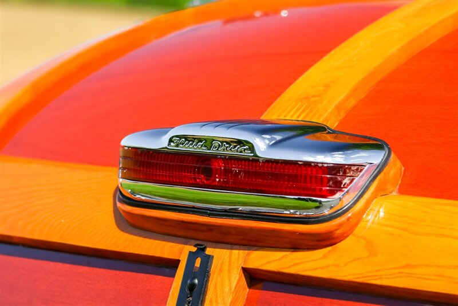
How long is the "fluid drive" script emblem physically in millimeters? 66 mm.
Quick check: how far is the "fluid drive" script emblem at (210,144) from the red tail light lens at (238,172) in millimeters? 30 mm.
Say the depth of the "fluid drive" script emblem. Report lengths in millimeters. 770 mm.
